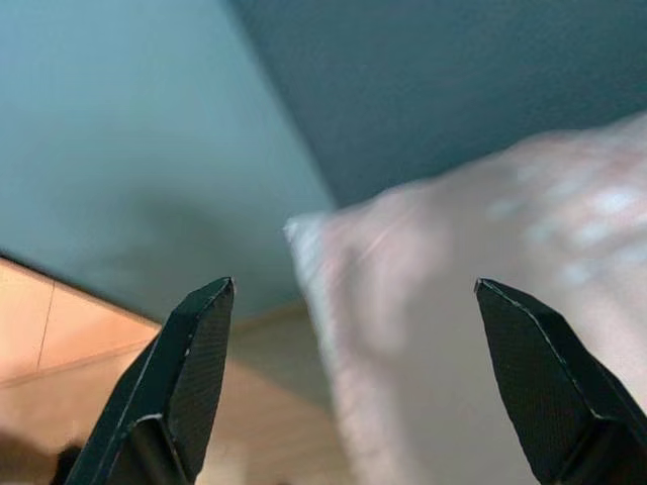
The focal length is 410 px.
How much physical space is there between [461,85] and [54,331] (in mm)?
1049

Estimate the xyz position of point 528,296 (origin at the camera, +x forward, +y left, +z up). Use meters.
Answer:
(0.098, -0.049, -0.014)

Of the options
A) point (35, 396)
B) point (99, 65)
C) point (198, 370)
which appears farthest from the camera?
point (35, 396)

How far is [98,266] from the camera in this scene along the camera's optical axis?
23.61 inches

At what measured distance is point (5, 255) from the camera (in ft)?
1.79

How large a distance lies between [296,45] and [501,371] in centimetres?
25.3

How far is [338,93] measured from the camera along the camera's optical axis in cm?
30.3

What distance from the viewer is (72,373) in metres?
0.89

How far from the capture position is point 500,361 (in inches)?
3.89

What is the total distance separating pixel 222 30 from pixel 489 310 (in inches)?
12.96

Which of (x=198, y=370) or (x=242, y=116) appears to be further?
(x=242, y=116)

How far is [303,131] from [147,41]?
150 mm

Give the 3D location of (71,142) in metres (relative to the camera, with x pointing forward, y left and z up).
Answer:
(0.415, 0.257, 0.095)

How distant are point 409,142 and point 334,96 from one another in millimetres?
76

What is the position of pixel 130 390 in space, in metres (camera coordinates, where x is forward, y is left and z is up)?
(0.069, 0.033, -0.026)

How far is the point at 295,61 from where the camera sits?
0.29m

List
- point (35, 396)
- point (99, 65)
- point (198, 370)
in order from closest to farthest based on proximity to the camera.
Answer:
point (198, 370), point (99, 65), point (35, 396)

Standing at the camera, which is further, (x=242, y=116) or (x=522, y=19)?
(x=242, y=116)

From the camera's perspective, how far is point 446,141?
13.23 inches

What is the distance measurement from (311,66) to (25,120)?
29.2 cm

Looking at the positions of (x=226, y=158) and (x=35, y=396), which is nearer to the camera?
(x=226, y=158)

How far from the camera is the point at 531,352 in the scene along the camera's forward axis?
0.09 metres

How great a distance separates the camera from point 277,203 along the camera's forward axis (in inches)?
20.86
